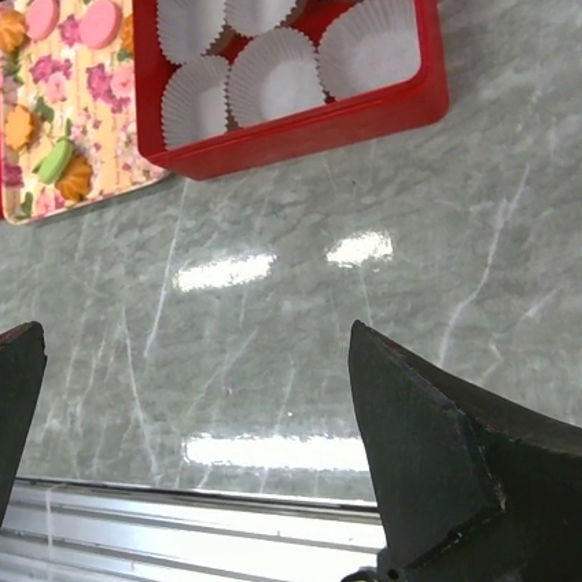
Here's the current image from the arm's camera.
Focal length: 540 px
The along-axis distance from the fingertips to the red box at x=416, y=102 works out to nineteen centimetres.
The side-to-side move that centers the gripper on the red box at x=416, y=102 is twelve centimetres right.
